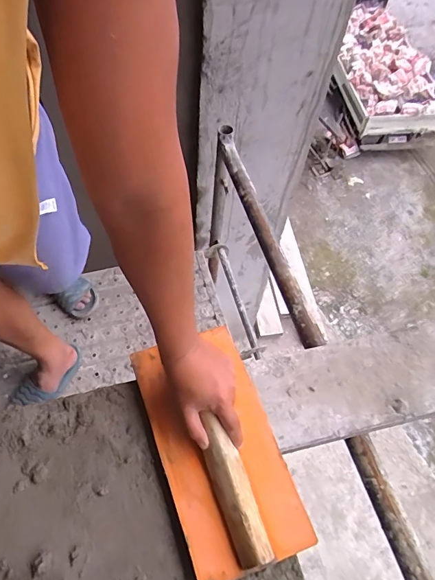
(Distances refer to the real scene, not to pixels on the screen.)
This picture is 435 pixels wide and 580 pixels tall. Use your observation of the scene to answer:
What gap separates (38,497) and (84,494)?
0.200 ft

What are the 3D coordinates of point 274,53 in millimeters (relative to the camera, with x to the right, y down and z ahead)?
(141, -592, 1008)

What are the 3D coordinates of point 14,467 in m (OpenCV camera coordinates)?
(-0.286, 0.250, 0.553)

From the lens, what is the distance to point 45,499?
0.538 meters

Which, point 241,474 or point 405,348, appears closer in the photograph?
point 241,474

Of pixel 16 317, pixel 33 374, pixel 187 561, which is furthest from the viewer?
pixel 33 374

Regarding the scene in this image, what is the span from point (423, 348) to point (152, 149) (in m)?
0.628

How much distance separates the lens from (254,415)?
1.948ft

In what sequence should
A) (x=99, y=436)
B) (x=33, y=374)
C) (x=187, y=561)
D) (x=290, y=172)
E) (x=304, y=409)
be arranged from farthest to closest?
(x=290, y=172) > (x=33, y=374) > (x=304, y=409) > (x=99, y=436) > (x=187, y=561)

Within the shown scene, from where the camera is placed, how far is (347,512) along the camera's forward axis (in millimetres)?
1963

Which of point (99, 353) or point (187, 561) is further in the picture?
point (99, 353)

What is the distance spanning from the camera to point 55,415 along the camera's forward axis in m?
0.591

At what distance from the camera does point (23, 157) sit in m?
0.331

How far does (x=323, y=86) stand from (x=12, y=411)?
1.143m

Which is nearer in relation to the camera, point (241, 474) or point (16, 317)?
point (241, 474)

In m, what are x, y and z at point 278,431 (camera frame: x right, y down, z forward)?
(0.094, 0.222, 0.635)

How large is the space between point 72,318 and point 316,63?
39.88 inches

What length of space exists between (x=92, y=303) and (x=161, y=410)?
71.0 centimetres

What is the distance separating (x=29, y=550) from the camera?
0.509 metres

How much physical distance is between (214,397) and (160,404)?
111 mm

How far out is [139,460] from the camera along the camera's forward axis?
57.4 cm

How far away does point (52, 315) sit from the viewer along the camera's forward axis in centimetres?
120.3

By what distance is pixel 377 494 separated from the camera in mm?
653
